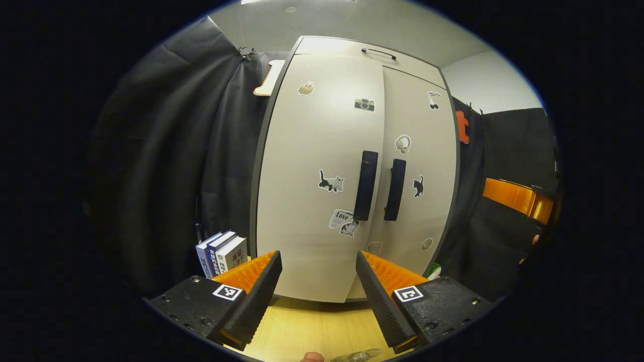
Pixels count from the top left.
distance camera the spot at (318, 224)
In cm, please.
about 30 centimetres
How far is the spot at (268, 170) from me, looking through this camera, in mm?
about 306 millimetres
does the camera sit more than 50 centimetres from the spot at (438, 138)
no
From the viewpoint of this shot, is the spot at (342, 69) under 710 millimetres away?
yes
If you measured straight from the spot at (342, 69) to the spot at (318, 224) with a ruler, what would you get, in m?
about 0.40 metres
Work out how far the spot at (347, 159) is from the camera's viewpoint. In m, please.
about 0.30 metres
